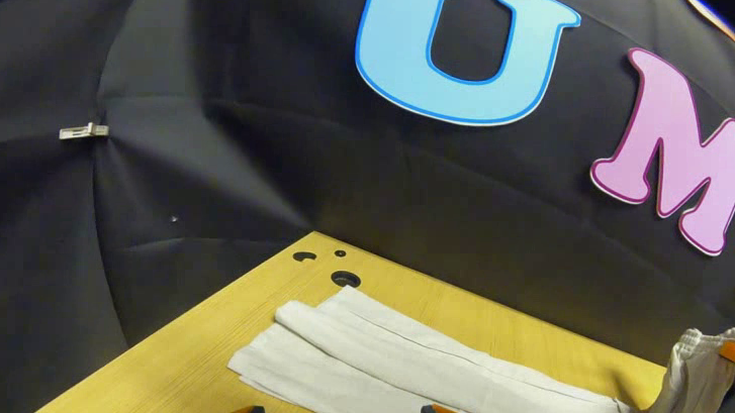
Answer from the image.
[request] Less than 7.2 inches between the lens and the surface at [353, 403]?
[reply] No
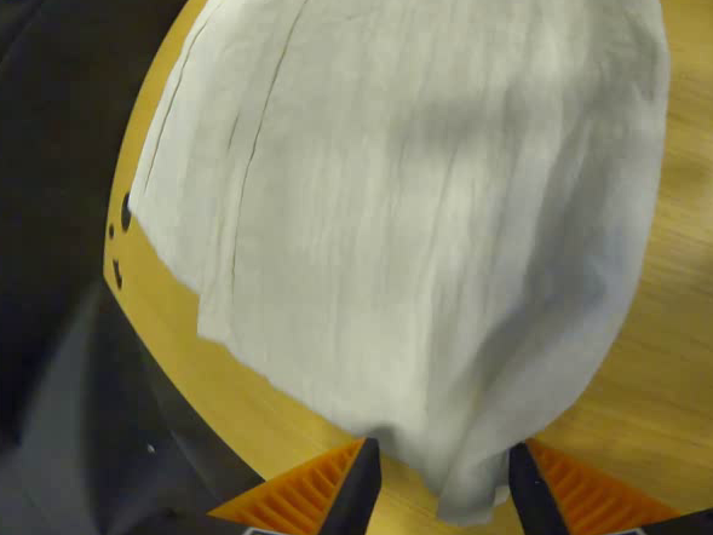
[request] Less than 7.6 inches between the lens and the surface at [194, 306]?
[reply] No
